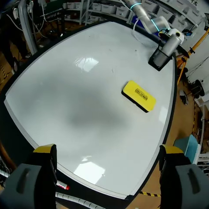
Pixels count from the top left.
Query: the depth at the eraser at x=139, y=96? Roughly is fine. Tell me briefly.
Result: Its depth is about 26 centimeters.
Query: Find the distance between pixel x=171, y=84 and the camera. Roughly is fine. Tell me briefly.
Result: Looks like 35 centimeters.
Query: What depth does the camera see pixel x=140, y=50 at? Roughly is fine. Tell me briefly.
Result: Roughly 40 centimeters from the viewpoint.
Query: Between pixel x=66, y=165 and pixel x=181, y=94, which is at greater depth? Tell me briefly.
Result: pixel x=181, y=94
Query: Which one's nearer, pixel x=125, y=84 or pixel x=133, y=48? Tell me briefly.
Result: Going with pixel x=125, y=84.
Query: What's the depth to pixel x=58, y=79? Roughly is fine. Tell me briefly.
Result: 26 centimeters from the camera.
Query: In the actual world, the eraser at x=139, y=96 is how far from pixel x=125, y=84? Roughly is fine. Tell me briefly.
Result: Roughly 7 centimeters.
